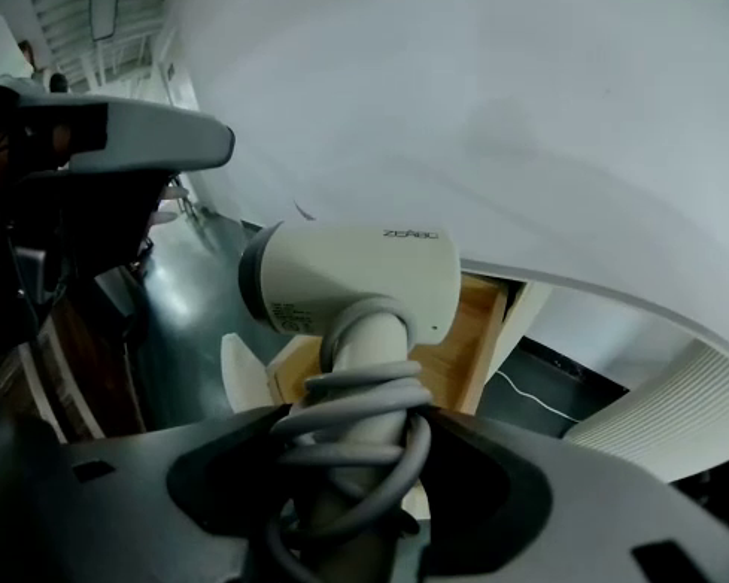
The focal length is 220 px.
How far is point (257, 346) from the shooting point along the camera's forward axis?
1275 mm

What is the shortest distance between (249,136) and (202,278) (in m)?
1.258

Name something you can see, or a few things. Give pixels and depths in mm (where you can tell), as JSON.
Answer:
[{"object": "open wooden drawer", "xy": [471, 340]}, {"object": "hair dryer", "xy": [355, 279], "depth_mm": 107}]

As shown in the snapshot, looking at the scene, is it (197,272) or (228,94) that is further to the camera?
(197,272)

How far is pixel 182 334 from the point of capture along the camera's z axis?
1321 millimetres

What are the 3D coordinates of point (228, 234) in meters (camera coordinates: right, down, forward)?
(-1.491, -0.621, 2.195)

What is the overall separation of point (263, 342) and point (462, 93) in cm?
150.9

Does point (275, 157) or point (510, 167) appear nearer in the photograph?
point (510, 167)

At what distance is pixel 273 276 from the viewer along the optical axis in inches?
4.30

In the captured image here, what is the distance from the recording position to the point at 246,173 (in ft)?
5.042

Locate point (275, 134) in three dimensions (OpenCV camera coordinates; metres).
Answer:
(-0.527, -0.931, 1.112)

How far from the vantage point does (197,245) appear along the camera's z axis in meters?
2.125

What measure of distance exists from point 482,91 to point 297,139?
928 millimetres

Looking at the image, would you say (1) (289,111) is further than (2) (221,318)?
No

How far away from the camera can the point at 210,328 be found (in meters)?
1.350

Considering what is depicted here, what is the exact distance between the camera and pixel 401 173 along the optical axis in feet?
2.642

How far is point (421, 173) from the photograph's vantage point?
0.757m

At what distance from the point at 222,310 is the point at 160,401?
2.422 ft
